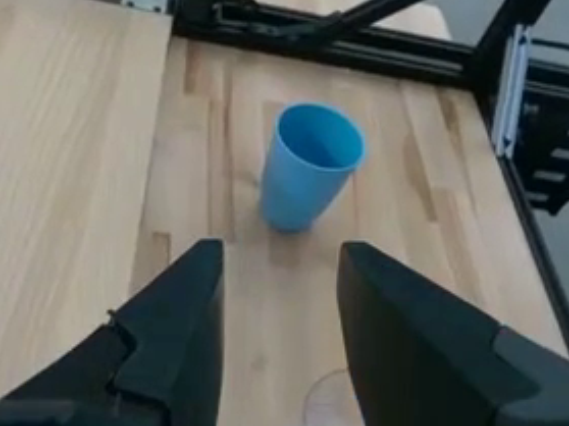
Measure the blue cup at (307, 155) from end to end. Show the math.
Actual size ≈ 11.5 cm
Edges: (263, 217), (338, 113)
Size in the image = √((338 - 263)² + (217 - 113)²) = 128 px
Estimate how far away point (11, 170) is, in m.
0.394
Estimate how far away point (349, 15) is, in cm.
75.2
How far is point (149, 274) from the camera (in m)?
0.543
